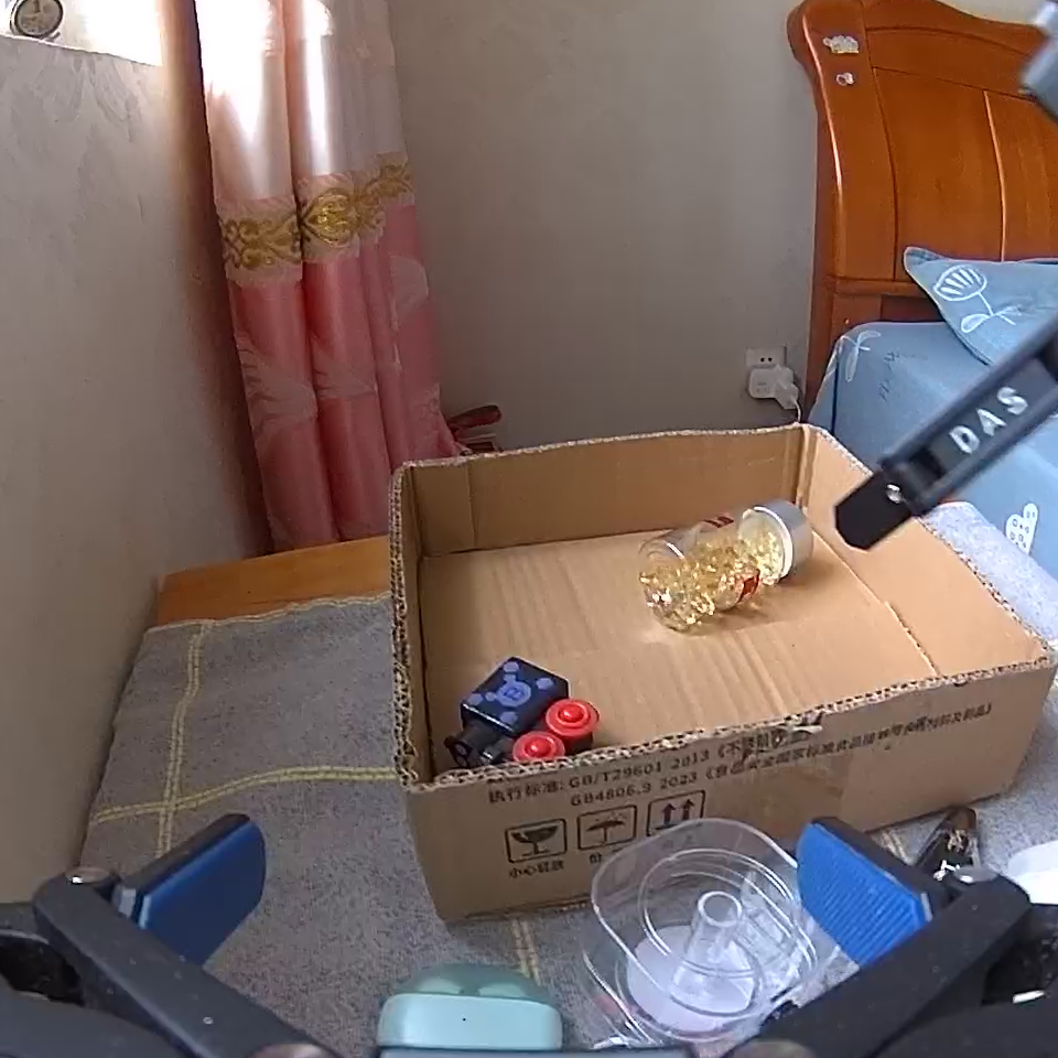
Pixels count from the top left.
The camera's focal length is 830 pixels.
Operator: I'm wondering whether the bottle is less wide than 0.085 m. Write 1 for yes and 0 for no.
Robot: 1
Operator: distance the bottle at 703,568 and the cloth at 262,716
Answer in metres. Leave out the unit.
Robot: 0.230
